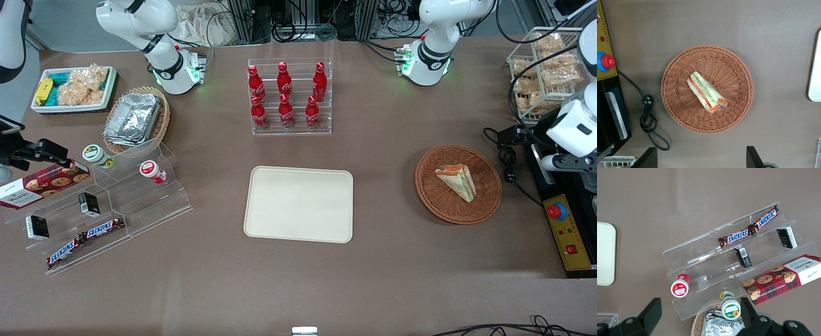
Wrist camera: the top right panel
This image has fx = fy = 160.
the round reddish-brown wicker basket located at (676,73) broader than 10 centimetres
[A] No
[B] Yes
B
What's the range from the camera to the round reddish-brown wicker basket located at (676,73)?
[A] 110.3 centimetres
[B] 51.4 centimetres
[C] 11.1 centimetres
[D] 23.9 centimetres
B
